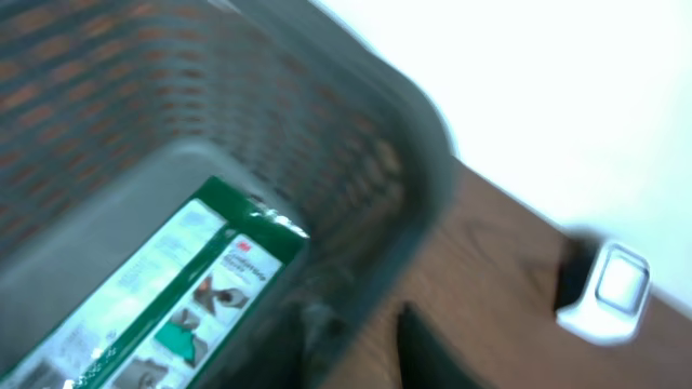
- end effector lateral offset to the basket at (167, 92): 194 mm to the left
- forward distance from the fingertips along the approach axis to the basket: 312 mm
